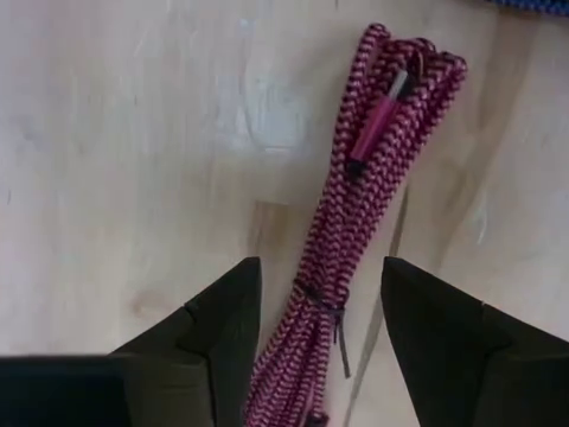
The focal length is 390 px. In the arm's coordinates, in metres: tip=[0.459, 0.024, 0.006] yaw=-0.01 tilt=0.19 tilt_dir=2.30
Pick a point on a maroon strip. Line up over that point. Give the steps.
Maroon strip: at (347, 225)
Spot straight below the gripper: (330, 277)
Offset right in the picture ≈ 0.005 m
Offset up in the picture ≈ 0.015 m
Picture right, in the arm's axes = (cos(yaw), sin(yaw)) = (cos(-0.01), sin(-0.01)) = (1.000, -0.010)
Picture up, in the arm's axes = (-sin(yaw), cos(yaw)) = (0.010, 1.000)
Move = offset right × picture right + offset up × picture up = 0.005 × (1.000, -0.010) + 0.015 × (0.010, 1.000) = (0.005, 0.015) m
Target = tip + move = (0.459, 0.024) + (0.005, 0.015) = (0.464, 0.039) m
Distance to move = √(0.005² + 0.015²) = 0.016 m
Already lined up (within 0.02 m)? 0.016 < 0.02, so yes
